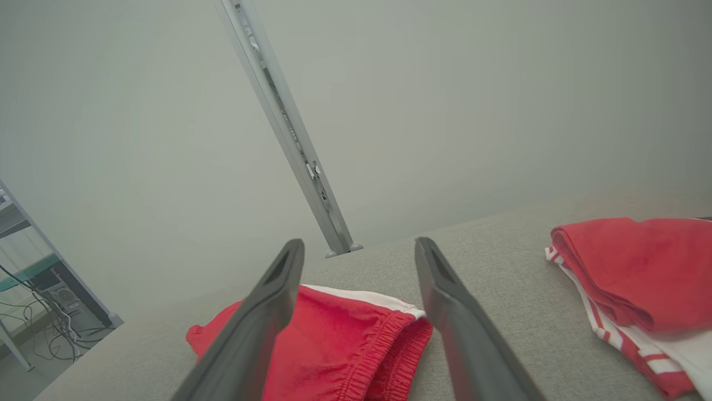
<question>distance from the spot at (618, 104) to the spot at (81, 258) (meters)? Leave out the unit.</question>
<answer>1.614</answer>
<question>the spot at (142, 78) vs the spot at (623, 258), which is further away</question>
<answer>spot at (142, 78)</answer>
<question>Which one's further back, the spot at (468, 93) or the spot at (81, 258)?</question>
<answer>spot at (81, 258)</answer>
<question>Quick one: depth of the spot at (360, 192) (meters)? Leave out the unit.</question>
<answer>0.731</answer>
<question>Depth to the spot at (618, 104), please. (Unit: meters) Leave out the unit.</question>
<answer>0.583</answer>
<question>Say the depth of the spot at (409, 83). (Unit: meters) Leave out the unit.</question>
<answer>0.624</answer>
